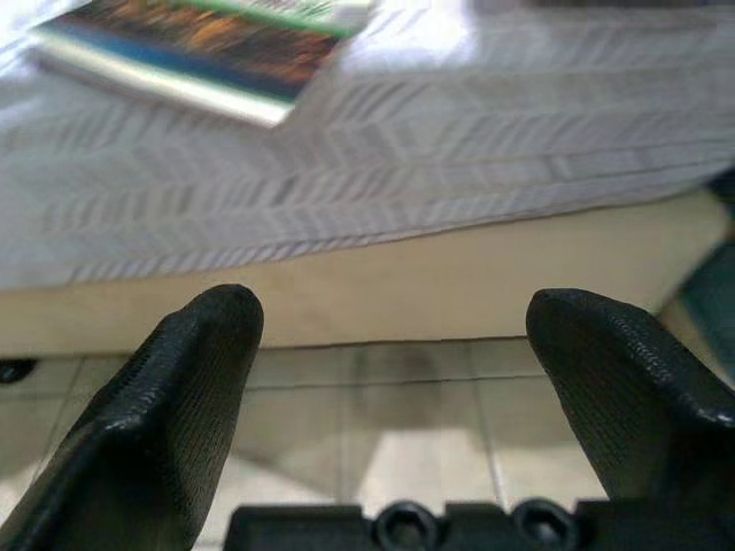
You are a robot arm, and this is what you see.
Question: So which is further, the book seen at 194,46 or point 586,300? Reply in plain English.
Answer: The book seen at 194,46 is farther.

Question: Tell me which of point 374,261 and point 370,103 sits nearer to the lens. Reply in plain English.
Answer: Point 370,103, by the look of it.

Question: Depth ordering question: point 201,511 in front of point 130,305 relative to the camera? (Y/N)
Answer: Y

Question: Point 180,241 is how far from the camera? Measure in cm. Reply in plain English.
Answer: Estimated at 42.3 centimeters.

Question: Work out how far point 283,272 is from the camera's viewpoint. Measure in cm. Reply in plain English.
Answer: Approximately 45.9 centimeters.

